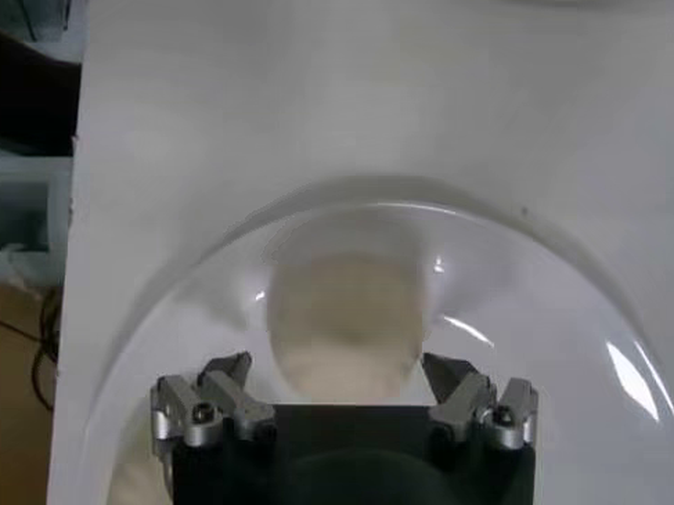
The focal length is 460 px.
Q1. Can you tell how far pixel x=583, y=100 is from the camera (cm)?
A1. 29.0 cm.

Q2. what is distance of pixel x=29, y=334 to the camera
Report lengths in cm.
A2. 98.2 cm.

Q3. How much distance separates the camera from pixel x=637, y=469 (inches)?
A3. 9.9 in.

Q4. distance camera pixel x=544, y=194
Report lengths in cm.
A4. 28.1 cm.

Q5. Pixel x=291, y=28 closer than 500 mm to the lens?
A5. Yes.

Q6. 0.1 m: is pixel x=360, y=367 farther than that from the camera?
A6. Yes.

